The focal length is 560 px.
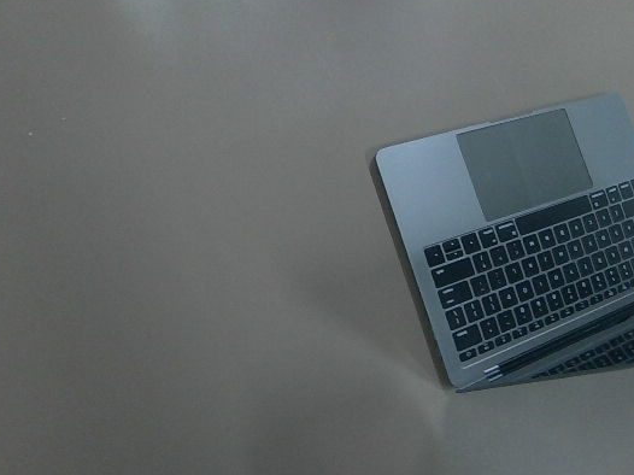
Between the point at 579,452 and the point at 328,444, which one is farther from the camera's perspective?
the point at 579,452

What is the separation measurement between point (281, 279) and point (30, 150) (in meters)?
0.20

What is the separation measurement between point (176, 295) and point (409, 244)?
192 millimetres

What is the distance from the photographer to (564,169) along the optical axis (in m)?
0.54

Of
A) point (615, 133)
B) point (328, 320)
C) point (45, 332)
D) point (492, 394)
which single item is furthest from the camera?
point (615, 133)

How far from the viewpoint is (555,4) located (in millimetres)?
587

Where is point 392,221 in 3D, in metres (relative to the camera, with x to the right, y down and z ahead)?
(0.064, -0.014, 0.475)

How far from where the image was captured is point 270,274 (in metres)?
0.43

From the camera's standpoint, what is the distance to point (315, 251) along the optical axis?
1.473 ft

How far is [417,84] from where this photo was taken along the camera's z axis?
51.1cm

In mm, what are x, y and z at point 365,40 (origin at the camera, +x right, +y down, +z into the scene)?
(44, -177, 501)

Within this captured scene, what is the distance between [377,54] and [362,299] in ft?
0.72

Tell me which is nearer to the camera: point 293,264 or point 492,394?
point 293,264

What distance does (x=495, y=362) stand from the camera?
18.67 inches

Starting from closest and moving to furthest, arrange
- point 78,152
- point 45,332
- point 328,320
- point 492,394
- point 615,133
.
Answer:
1. point 45,332
2. point 78,152
3. point 328,320
4. point 492,394
5. point 615,133

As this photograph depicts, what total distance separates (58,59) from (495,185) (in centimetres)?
37.2

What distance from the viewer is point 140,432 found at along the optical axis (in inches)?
15.17

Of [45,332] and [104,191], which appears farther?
[104,191]

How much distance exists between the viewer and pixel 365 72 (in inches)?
19.47

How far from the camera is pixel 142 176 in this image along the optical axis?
41.7cm

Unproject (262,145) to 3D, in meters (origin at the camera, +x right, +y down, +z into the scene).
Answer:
(-0.044, -0.074, 0.451)

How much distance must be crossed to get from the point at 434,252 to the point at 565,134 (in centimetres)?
19.9

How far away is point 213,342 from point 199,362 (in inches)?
0.66
